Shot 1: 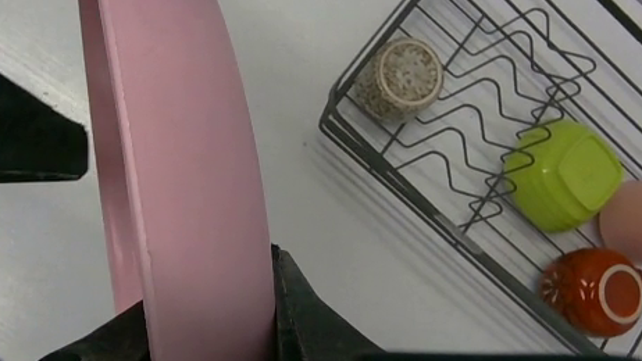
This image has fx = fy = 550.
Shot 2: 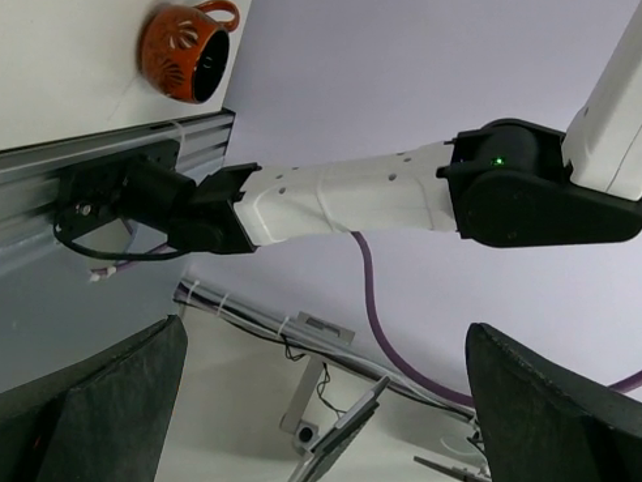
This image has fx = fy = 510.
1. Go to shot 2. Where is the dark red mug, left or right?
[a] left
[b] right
a
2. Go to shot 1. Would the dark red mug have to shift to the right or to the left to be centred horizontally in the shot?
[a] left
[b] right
a
